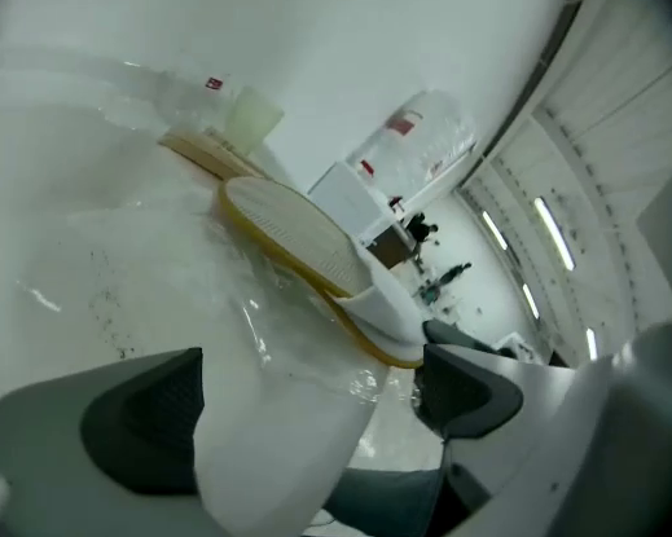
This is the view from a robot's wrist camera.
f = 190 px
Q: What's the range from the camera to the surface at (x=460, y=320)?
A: 157.6 inches
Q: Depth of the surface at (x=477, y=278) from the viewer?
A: 154.1 inches
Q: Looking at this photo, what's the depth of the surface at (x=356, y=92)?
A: 16.7 inches
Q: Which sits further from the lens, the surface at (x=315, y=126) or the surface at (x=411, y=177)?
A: the surface at (x=411, y=177)
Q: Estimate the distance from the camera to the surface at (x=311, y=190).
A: 29.9 inches
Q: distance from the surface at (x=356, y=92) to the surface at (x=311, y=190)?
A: 16.1 inches
